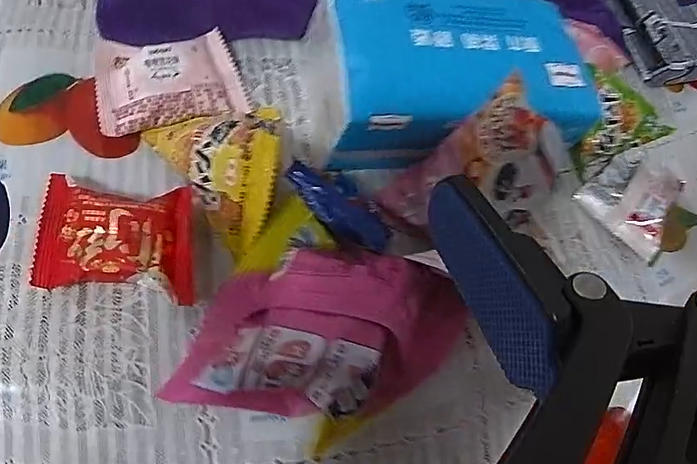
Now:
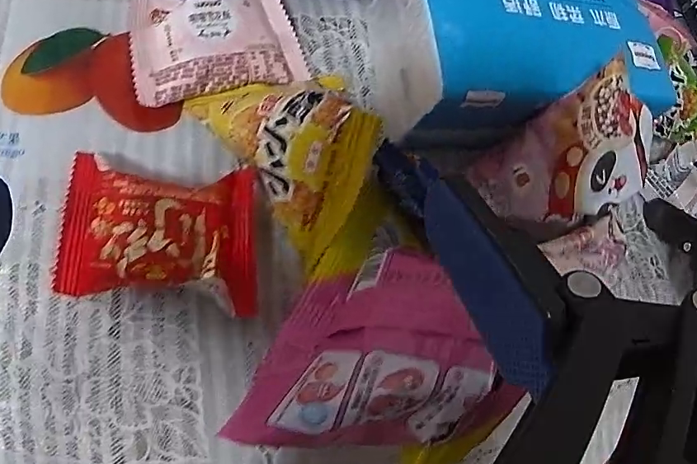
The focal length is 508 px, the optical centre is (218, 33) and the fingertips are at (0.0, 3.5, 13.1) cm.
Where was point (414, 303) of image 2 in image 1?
[313, 290]
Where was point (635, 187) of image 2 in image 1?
[544, 195]
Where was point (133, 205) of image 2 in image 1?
[92, 214]
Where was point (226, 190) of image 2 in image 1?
[170, 202]
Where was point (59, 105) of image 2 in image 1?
[40, 136]
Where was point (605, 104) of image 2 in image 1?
[499, 121]
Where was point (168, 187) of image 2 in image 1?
[122, 200]
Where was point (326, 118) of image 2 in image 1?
[238, 140]
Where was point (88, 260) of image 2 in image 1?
[58, 259]
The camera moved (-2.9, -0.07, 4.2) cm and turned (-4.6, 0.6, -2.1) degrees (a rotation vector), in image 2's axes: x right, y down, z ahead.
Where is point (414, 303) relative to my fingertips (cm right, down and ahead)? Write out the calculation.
Match in image 1: (313, 290)
Lens distortion: too large to triangulate
Depth ≈ 12.1 cm
Right of the camera ≈ 5.5 cm
Down from the camera ≈ 7.6 cm
Offset = (right, down, depth) - fingertips = (5.5, 7.6, 12.1) - (0.0, 3.5, 13.1) = (5.5, 4.1, -1.0) cm
Between the fingers? no
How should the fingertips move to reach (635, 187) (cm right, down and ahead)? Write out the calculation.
Match in image 1: (544, 195)
Lens distortion: too large to triangulate
Depth ≈ 14.3 cm
Right of the camera ≈ 16.5 cm
Down from the camera ≈ 6.1 cm
Offset = (right, down, depth) - fingertips = (16.5, 6.1, 14.3) - (0.0, 3.5, 13.1) = (16.5, 2.6, 1.2) cm
Between the fingers? no
